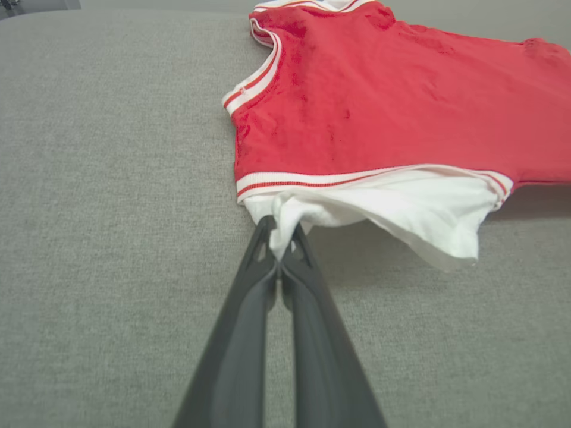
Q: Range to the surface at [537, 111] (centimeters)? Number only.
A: 29.3
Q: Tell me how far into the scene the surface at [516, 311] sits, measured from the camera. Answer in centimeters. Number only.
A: 19.0
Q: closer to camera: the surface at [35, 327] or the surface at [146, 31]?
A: surface at [35, 327]
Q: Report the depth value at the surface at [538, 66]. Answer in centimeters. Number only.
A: 35.7
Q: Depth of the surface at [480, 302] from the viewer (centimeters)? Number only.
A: 18.8
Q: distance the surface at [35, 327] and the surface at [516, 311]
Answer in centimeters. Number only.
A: 28.2
